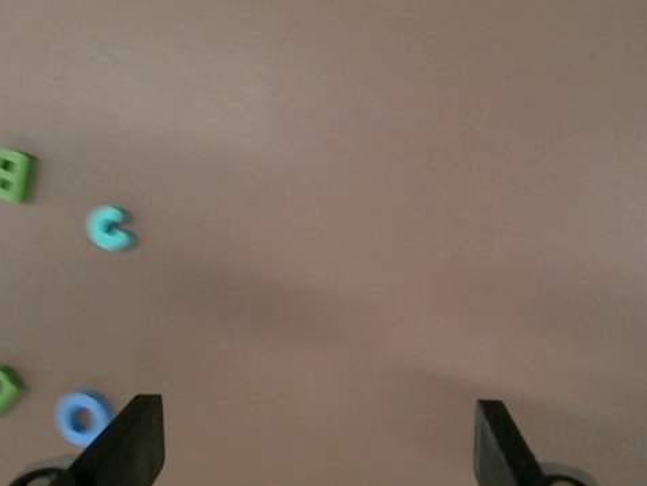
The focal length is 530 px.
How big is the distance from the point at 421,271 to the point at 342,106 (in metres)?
0.101

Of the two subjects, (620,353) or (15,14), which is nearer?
(620,353)

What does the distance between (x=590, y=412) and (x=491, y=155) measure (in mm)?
147

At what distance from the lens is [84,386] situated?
34.1 centimetres

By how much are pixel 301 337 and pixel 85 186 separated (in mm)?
161

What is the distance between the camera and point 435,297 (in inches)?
11.40

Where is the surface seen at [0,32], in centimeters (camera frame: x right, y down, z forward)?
(-20.0, -13.1, 33.3)

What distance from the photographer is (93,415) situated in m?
0.339

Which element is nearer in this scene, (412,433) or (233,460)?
(412,433)

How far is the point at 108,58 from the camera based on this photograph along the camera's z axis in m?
0.319

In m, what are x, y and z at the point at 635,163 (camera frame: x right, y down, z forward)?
(0.161, -0.041, 0.262)

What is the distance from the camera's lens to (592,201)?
10.56 inches

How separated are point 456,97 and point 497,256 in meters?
0.088

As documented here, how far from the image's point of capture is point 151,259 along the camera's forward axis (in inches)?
12.75

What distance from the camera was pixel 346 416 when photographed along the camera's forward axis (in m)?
0.306

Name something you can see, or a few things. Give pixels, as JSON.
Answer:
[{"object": "pale blue ring-shaped letter", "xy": [84, 416]}]

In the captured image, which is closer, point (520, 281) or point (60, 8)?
point (520, 281)

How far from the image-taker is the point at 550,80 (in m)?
0.268
